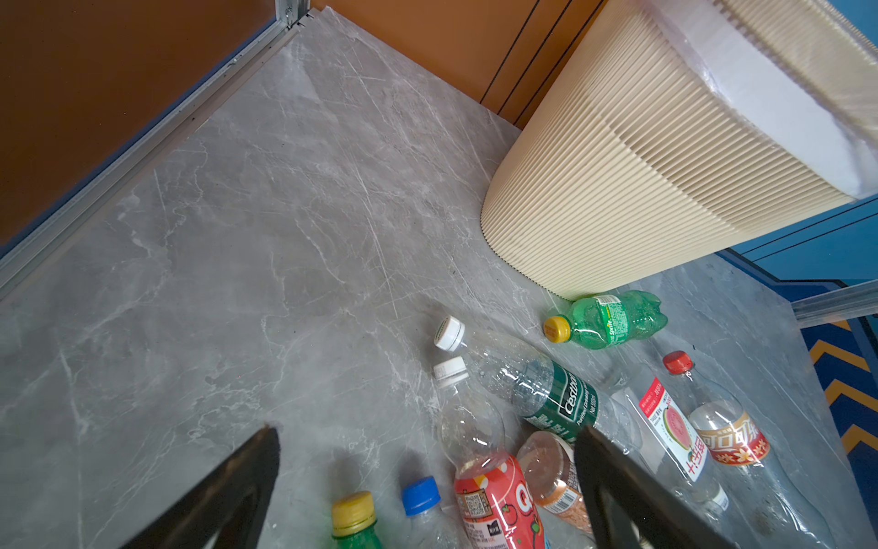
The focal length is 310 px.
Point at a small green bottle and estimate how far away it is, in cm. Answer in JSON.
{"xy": [355, 519], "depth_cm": 21.5}
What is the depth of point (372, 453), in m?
0.274
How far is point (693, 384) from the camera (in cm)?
46.2
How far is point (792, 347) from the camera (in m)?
0.613
